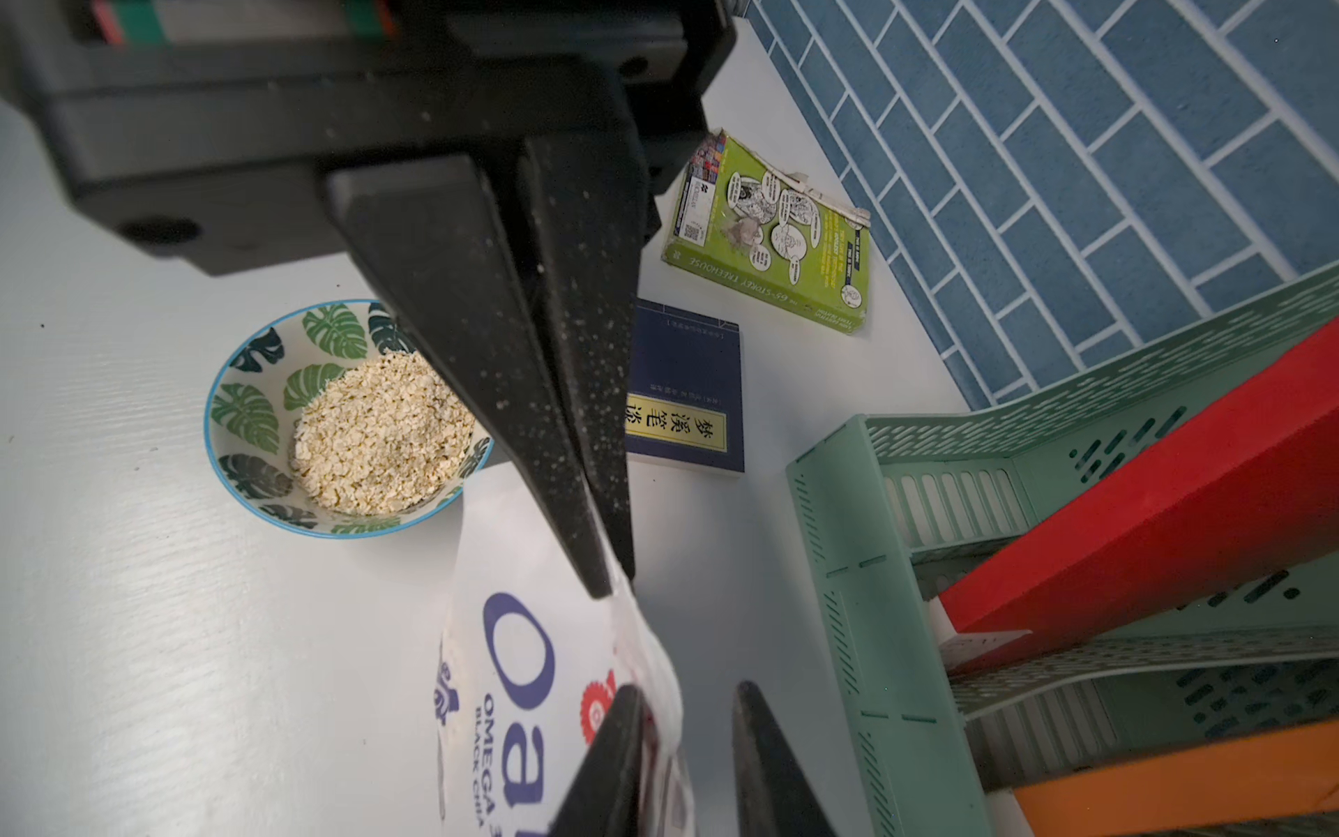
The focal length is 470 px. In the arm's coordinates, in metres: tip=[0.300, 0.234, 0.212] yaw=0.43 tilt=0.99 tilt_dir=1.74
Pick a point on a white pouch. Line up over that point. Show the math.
White pouch: pixel (518, 739)
Where the gripper would land: (549, 697)
Offset right in the image ≈ -0.026 m
Offset up in the image ≈ -0.010 m
Image right, in the arm's axes = (cos(yaw), sin(yaw)) = (cos(0.43), sin(0.43)) = (0.909, 0.417)
Image up, in the arm's axes = (-sin(yaw), cos(yaw)) = (-0.417, 0.909)
Move = offset right * image right + offset up * image up = -0.026 * (0.909, 0.417) + (-0.010) * (-0.417, 0.909) = (-0.019, -0.020) m
New position = tip + move = (0.300, 0.234) + (-0.019, -0.020) = (0.281, 0.214) m
Length of the move = sqrt((-0.019)^2 + (-0.020)^2) = 0.028 m
Already lined up (within 0.02 m)? 0.028 >= 0.02, so no
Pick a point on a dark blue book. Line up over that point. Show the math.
Dark blue book: pixel (685, 381)
Where the gripper would land: (549, 697)
Offset right in the image ≈ 0.078 m
Offset up in the image ≈ 0.207 m
Image right, in the arm's axes = (cos(yaw), sin(yaw)) = (cos(0.43), sin(0.43)) = (0.909, 0.417)
Image up, in the arm's axes = (-sin(yaw), cos(yaw)) = (-0.417, 0.909)
Move = offset right * image right + offset up * image up = 0.078 * (0.909, 0.417) + 0.207 * (-0.417, 0.909) = (-0.015, 0.221) m
New position = tip + move = (0.300, 0.234) + (-0.015, 0.221) = (0.285, 0.455) m
Length of the move = sqrt((-0.015)^2 + 0.221^2) = 0.222 m
Already lined up (within 0.02 m)? 0.222 >= 0.02, so no
